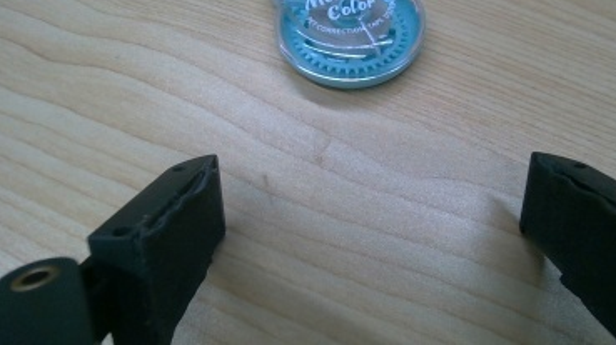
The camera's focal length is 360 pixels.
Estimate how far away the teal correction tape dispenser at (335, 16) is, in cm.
12.8
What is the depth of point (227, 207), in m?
0.10
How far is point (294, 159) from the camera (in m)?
0.11
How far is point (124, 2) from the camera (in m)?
0.14
